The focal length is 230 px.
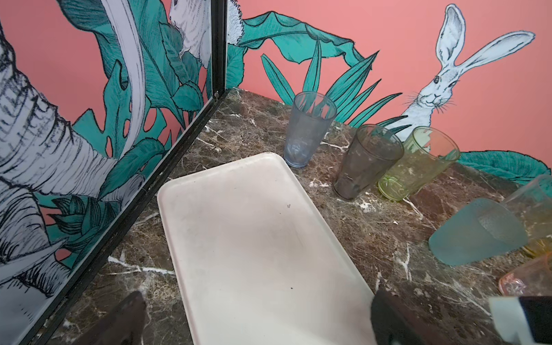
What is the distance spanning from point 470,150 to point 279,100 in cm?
51.7

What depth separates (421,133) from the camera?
1.526 ft

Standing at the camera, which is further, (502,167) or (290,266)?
(502,167)

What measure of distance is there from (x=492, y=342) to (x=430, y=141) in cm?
31.5

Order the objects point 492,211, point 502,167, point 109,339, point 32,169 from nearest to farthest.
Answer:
point 109,339 < point 32,169 < point 492,211 < point 502,167

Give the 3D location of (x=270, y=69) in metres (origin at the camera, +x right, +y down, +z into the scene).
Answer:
(-0.020, -0.261, 0.622)

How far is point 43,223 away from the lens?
27.3 cm

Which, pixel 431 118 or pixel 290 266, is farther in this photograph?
pixel 431 118

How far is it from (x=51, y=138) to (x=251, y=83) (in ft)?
1.640

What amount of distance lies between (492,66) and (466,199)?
27.0 cm

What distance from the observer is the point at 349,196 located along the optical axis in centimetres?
48.2

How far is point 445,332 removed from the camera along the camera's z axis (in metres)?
0.386

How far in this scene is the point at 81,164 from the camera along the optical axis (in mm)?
302

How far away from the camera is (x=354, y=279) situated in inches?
15.90

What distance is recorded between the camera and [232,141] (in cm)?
53.8

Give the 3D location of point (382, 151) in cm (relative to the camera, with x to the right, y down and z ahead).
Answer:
(19.1, -3.6, 43.8)

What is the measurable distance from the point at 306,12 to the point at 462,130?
1.539 feet

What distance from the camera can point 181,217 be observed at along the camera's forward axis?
399 millimetres

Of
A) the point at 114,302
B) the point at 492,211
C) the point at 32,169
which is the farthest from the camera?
the point at 492,211

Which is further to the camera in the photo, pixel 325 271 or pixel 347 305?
pixel 325 271

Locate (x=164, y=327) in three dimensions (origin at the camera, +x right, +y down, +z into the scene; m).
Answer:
(-0.154, 0.198, 0.303)

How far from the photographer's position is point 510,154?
2.068ft

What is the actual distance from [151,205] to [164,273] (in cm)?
12.0
